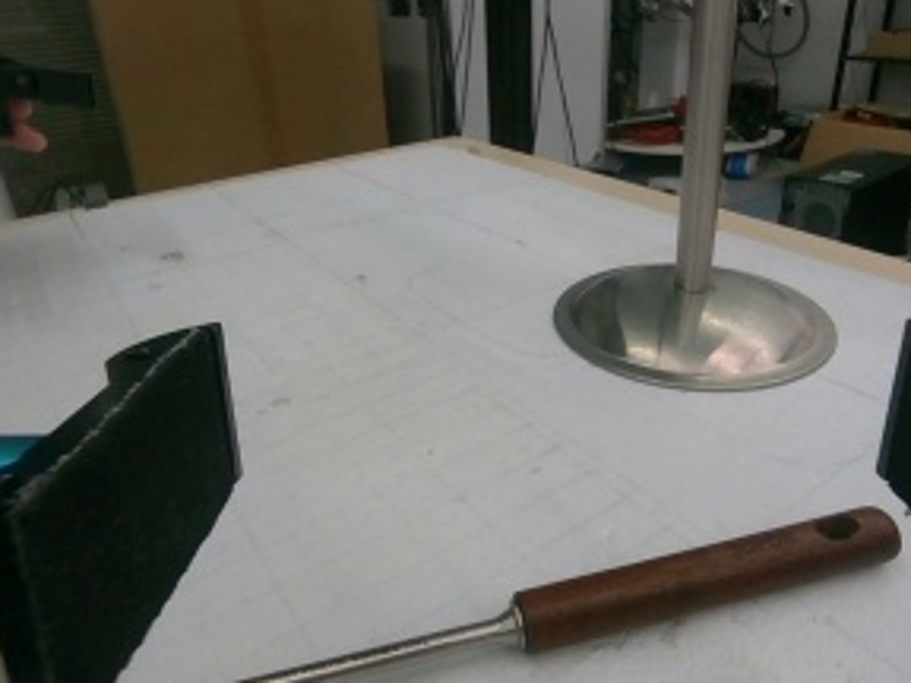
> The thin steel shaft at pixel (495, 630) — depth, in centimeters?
Approximately 19.2 centimeters.
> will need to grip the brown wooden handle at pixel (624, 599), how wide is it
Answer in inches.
About 0.6 inches, judging by the image.
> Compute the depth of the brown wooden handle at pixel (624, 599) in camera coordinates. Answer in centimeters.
Its depth is about 19.1 centimeters.
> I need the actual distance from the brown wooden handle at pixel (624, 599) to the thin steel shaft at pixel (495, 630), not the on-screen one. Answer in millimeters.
My estimate is 37 millimeters.
